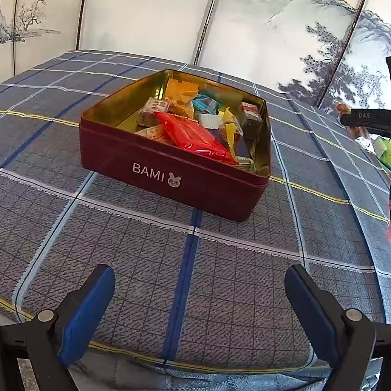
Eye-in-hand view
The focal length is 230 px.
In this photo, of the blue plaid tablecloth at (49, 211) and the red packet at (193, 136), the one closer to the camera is the blue plaid tablecloth.
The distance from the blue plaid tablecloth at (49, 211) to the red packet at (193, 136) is 15 centimetres.
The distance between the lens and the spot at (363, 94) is 71 centimetres.
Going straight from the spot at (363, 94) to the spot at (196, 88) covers 86 centimetres.
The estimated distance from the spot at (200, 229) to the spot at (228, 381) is 14 centimetres.
